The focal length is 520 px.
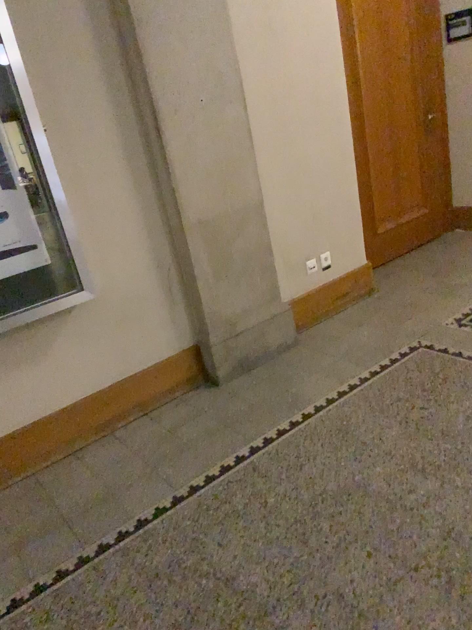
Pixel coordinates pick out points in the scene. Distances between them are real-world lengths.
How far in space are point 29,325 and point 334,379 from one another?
1521mm

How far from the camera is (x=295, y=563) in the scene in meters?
1.67

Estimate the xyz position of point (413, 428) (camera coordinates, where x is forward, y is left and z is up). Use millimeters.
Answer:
(2193, -751, -505)

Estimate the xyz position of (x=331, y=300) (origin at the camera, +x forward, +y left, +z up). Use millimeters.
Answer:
(3484, -650, 53)

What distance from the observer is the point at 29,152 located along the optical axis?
216 cm

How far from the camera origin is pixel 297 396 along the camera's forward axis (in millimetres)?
2635

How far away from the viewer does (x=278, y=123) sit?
9.82 feet

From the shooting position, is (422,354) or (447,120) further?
(447,120)

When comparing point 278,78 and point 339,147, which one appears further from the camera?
point 339,147

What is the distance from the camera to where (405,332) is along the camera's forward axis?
307 cm

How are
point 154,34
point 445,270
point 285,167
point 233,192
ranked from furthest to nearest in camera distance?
1. point 445,270
2. point 285,167
3. point 233,192
4. point 154,34

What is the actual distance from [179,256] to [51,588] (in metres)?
1.60

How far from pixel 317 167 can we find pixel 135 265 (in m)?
1.35

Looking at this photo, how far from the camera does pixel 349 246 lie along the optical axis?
354 centimetres

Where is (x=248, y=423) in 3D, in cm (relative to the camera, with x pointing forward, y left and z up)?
(250, -6, -55)

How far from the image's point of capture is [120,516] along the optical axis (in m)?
2.04

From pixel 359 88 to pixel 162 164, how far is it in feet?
6.28

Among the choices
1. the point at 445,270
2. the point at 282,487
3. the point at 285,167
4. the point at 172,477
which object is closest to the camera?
the point at 282,487

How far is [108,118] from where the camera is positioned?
243 centimetres

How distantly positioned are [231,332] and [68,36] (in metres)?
1.62

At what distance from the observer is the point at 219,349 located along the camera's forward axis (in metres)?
2.87

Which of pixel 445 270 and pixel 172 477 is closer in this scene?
pixel 172 477

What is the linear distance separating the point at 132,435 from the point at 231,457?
0.61 metres
